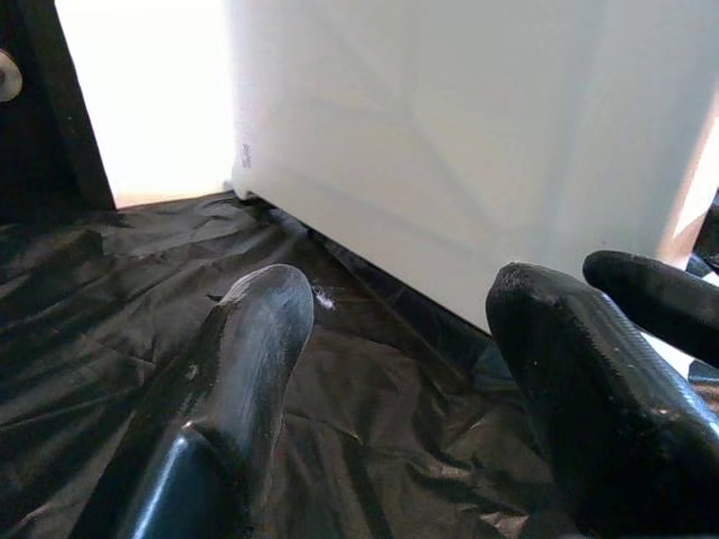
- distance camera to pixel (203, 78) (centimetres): 52.2
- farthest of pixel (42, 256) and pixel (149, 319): pixel (42, 256)
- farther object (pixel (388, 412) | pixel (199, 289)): pixel (199, 289)
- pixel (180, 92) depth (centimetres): 51.6
